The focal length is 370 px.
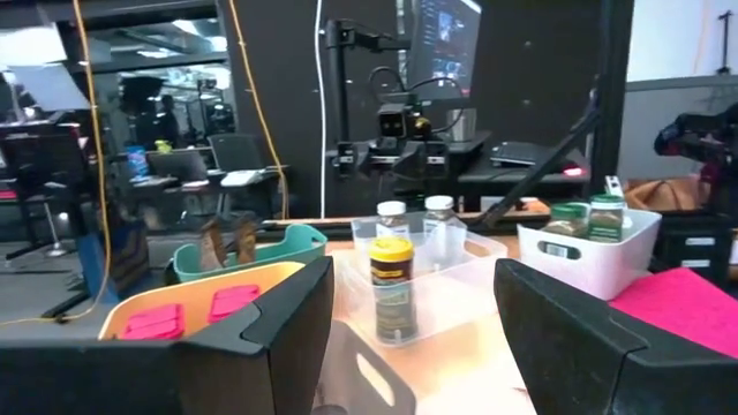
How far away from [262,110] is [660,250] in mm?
2751

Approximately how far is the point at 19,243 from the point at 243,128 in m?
3.117

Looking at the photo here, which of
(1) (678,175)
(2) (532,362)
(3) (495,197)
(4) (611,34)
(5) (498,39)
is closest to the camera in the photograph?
(2) (532,362)

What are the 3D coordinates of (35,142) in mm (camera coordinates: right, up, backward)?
(-1910, 390, -2090)

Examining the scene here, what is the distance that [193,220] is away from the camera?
369.6cm

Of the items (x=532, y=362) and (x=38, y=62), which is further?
(x=38, y=62)

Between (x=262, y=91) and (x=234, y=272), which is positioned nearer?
(x=234, y=272)

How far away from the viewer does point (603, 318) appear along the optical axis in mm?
68

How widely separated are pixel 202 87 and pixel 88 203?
163.0 cm

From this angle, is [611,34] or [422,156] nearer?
[422,156]

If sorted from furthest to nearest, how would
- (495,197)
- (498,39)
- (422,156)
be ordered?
(498,39) > (495,197) > (422,156)

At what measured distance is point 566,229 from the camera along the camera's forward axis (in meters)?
0.499

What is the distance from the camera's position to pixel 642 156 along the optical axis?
1330mm

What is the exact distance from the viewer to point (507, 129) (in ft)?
9.138

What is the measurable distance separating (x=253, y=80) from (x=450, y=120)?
83.89 inches

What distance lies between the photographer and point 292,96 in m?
2.840

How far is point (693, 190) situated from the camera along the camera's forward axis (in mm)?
1118

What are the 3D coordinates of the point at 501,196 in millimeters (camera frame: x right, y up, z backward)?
(362, 41, -1051)

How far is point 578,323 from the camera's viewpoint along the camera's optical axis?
68mm

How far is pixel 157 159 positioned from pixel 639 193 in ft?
8.428

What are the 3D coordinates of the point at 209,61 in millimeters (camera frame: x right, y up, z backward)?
(-1560, 1430, -3543)

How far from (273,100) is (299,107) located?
213 mm

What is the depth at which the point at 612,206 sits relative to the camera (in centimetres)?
53.0
